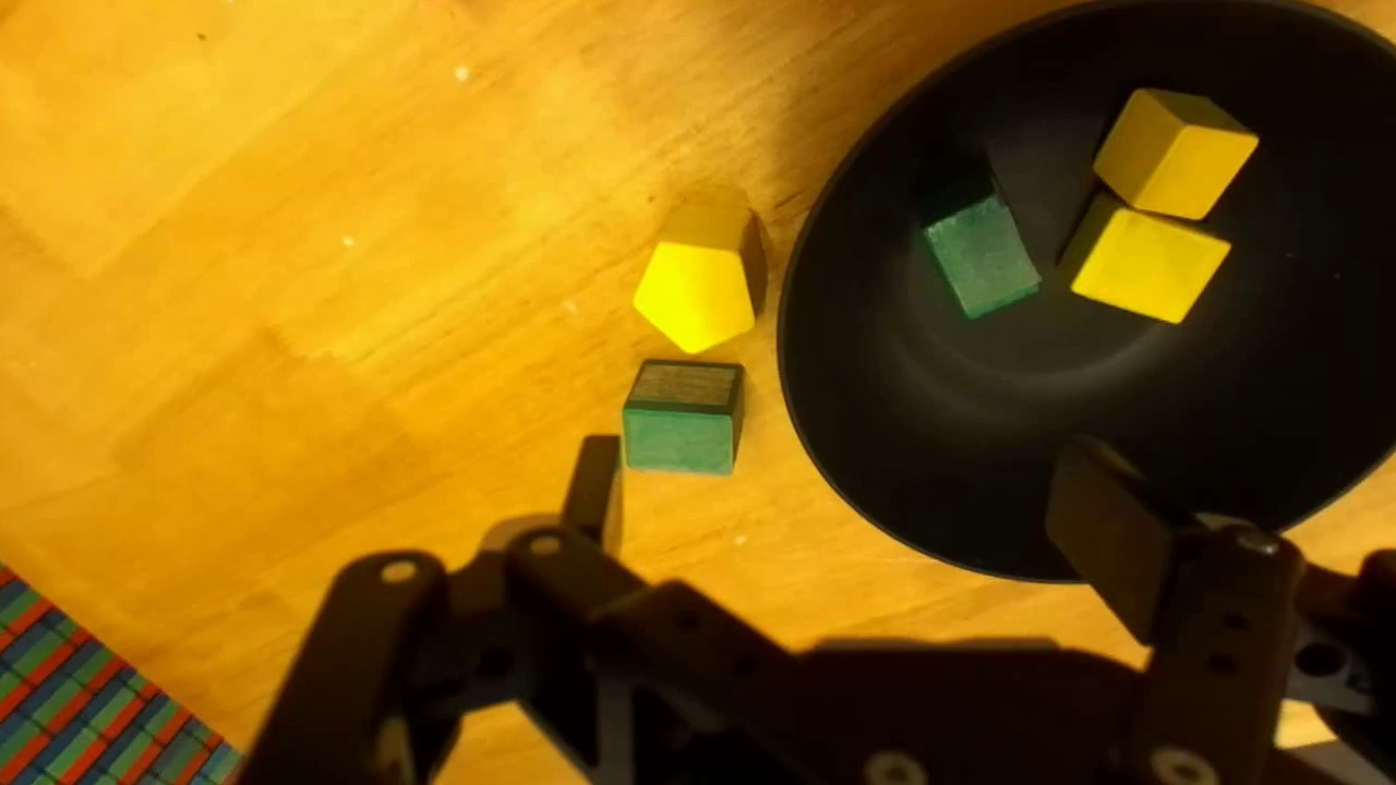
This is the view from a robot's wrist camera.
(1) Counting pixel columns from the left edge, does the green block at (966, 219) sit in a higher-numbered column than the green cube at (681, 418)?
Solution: yes
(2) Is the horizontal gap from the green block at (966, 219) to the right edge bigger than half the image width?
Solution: no
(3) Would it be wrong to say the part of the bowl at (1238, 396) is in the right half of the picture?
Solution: no
